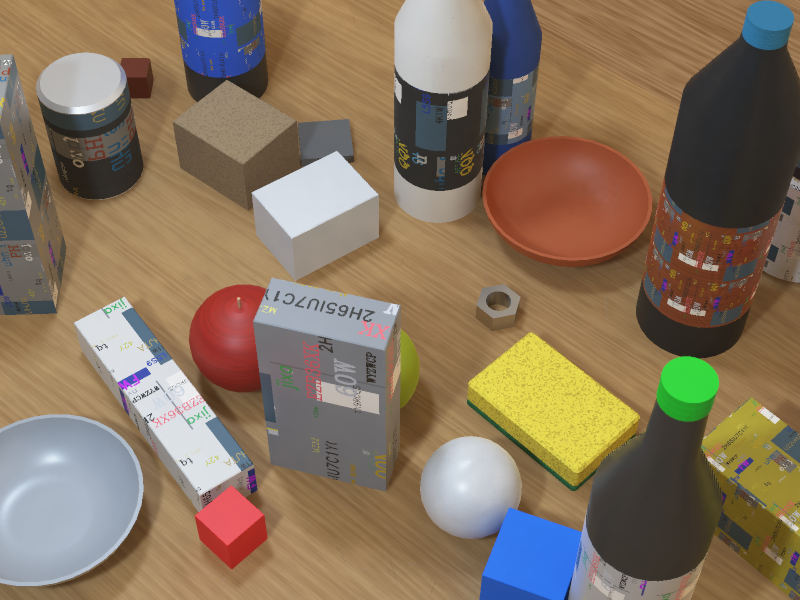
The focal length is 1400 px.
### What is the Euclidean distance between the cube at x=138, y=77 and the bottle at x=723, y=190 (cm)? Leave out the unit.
57.2

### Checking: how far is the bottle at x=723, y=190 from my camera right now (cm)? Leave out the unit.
96.6

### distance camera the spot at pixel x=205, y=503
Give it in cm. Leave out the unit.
100.2

